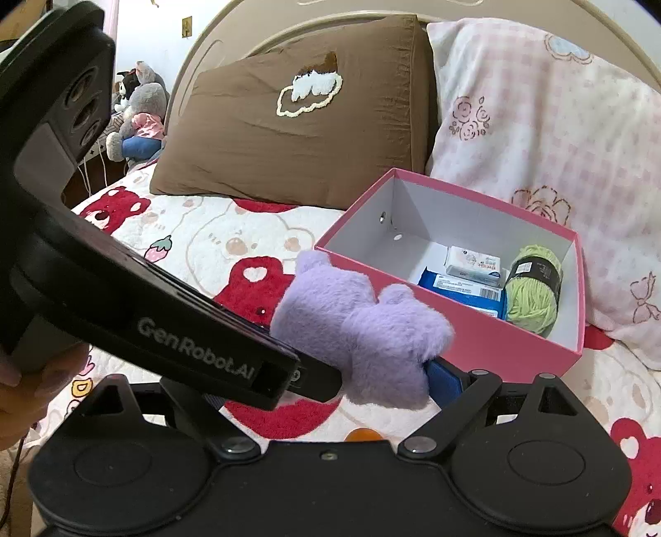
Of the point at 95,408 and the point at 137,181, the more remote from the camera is the point at 137,181.
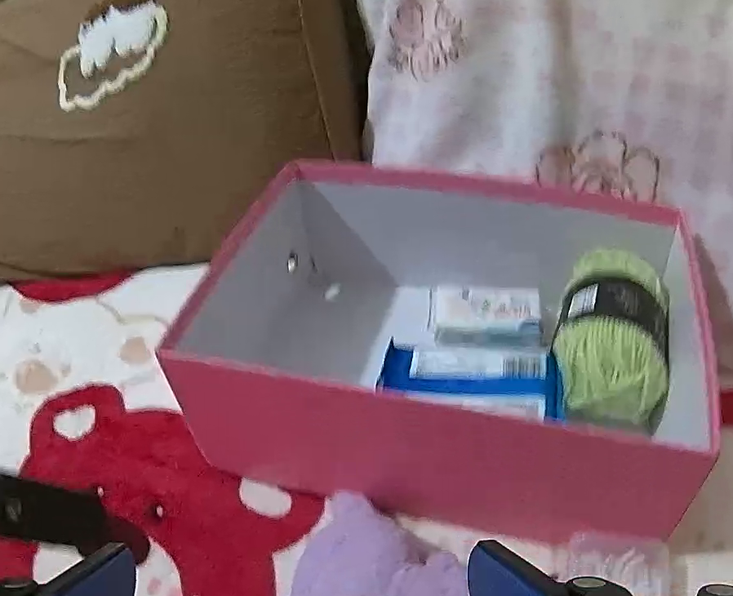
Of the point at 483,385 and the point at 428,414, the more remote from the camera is the point at 483,385.
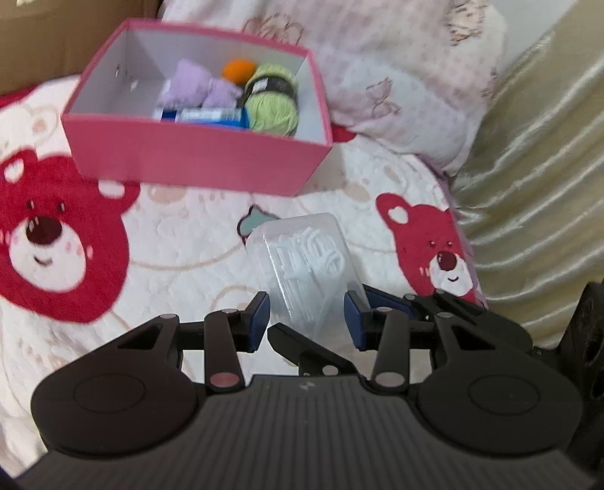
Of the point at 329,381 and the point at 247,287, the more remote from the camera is the point at 247,287.
